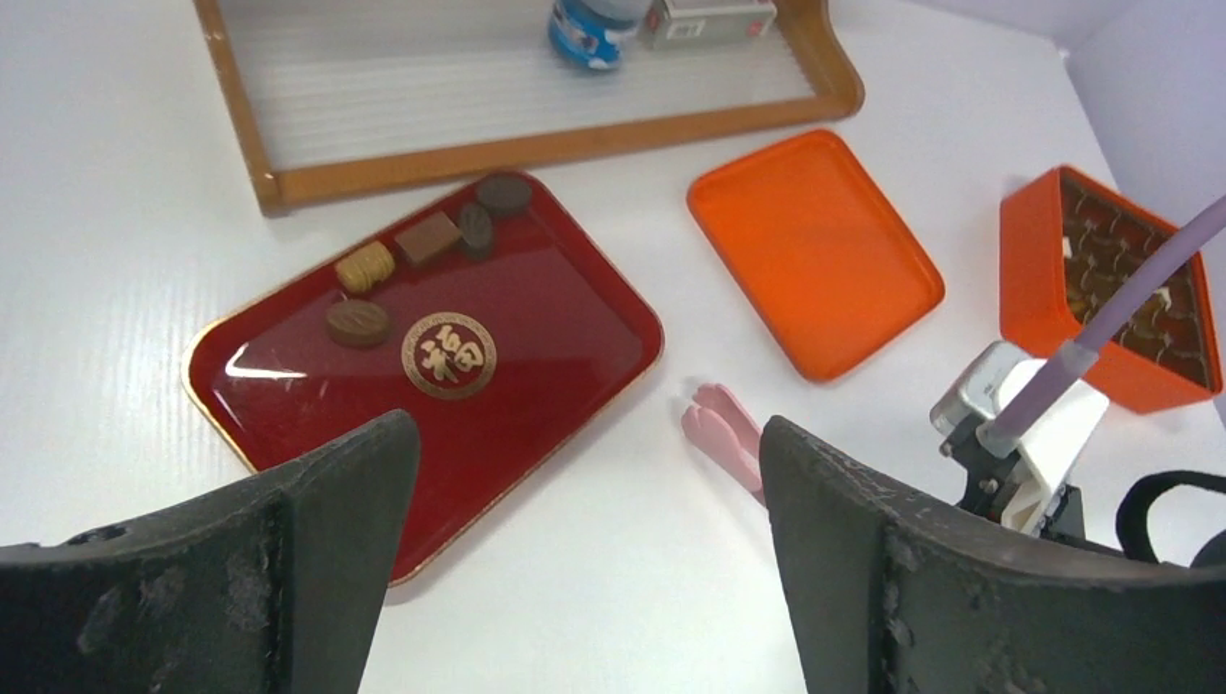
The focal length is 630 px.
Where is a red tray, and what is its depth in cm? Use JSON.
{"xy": [286, 389], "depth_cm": 33.9}
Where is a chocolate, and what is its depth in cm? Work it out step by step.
Position in the image: (359, 324)
Edges: (327, 323), (391, 323)
Size in the image = 391 - 327 = 64 px
Real size ≈ 3.4 cm
Distance = focal length * real size / size in the image = 630 * 3.4 / 64 = 33.5 cm
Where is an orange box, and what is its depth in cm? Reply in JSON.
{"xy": [1079, 237], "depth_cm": 56.7}
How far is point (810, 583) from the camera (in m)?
0.111
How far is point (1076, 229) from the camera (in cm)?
56.9
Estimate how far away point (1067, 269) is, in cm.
54.7
